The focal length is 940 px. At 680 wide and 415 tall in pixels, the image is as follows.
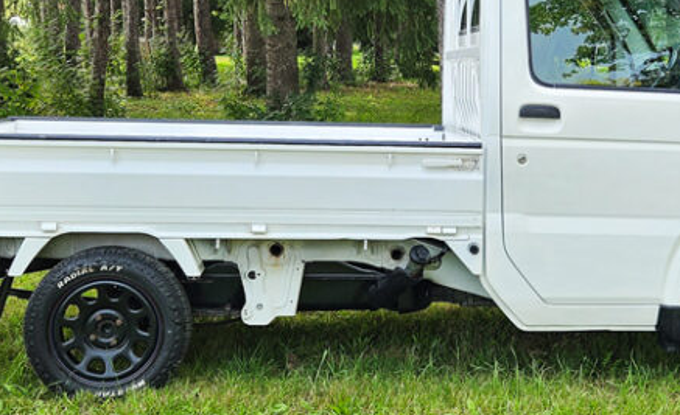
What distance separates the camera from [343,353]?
17.8ft

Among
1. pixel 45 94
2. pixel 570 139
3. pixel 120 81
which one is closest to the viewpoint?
pixel 570 139

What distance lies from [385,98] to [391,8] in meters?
9.38

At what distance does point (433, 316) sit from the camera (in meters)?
6.26

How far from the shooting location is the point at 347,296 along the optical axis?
5.00 m

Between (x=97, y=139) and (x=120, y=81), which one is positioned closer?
(x=97, y=139)

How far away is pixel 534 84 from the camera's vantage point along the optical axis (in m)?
4.50

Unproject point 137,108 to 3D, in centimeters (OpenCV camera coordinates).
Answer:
(-383, -192, 1833)

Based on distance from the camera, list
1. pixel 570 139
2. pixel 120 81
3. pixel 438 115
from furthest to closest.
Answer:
pixel 120 81, pixel 438 115, pixel 570 139

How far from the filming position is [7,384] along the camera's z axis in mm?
4902

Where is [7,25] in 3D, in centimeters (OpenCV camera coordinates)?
(-394, -218, 1150)

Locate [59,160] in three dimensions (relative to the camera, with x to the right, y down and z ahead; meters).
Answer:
(-1.31, -0.23, 4.60)

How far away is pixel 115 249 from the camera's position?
15.8ft

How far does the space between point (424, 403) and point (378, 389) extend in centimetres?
28

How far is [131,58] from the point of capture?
805 inches

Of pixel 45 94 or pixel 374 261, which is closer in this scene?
pixel 374 261

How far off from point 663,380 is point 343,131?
230cm

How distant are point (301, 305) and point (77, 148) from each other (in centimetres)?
138

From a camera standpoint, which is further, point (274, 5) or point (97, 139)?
point (274, 5)

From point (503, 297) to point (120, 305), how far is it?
1.88m

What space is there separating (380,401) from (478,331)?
1.36m

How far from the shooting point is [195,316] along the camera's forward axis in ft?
16.8

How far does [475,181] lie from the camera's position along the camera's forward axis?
14.9 ft
